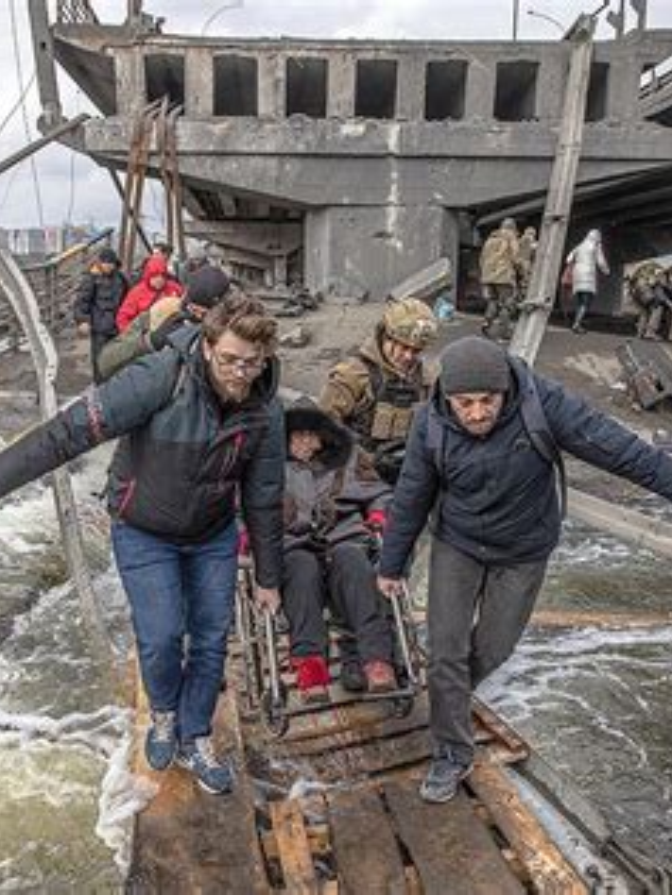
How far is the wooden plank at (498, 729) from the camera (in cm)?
392.1
